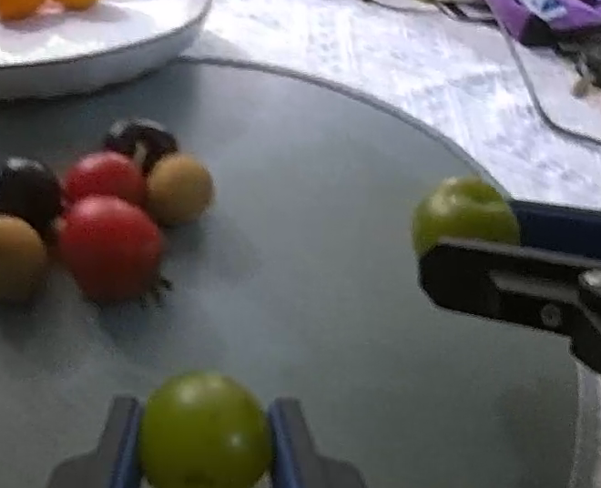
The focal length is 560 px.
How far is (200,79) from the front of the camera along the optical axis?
0.279 metres

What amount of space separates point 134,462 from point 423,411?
0.327 feet

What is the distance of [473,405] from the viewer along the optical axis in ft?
0.559

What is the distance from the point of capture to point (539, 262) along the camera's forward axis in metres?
0.124

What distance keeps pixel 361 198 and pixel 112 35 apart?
0.580 ft

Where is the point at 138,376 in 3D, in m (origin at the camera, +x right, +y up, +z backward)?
(-0.046, -0.038, -0.154)

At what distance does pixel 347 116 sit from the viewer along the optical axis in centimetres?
27.8

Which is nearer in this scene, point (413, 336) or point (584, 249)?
point (584, 249)

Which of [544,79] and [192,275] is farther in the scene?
[544,79]

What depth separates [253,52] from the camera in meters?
0.317

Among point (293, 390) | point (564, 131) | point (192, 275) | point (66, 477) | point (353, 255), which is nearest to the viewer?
point (66, 477)

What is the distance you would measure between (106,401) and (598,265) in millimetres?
134

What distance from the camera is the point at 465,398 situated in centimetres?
17.2

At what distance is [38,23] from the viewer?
0.299 metres

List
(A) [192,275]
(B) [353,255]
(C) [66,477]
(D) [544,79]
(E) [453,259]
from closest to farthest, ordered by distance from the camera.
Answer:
(C) [66,477], (E) [453,259], (A) [192,275], (B) [353,255], (D) [544,79]

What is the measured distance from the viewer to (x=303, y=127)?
0.263 m

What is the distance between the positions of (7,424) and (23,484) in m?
0.019

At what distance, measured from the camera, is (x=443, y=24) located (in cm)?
41.0

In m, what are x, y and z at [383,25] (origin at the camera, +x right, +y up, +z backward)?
(0.065, 0.159, -0.384)

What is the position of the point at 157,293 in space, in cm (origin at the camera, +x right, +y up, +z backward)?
(-4.6, -1.6, -17.6)

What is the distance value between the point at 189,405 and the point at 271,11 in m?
0.328

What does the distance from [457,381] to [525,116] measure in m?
0.211

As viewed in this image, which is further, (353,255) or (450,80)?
(450,80)
